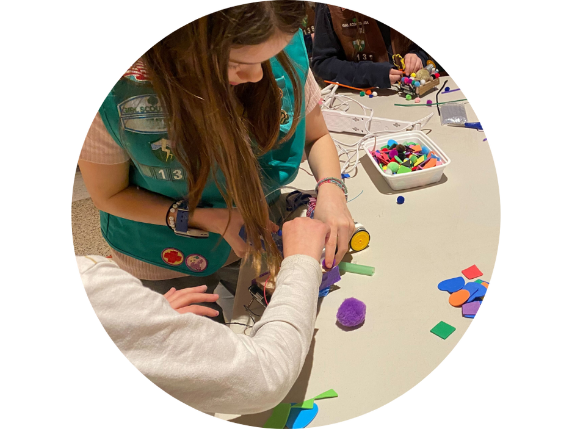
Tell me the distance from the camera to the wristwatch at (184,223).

As far as I can tell, the wristwatch at (184,223) is 32.1 inches from the camera.

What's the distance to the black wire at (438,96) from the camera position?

The camera is separated from the black wire at (438,96) by 46.2 inches.

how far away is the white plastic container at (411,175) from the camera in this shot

The distance between the lens and the white plastic container at (411,175) is 37.8 inches.

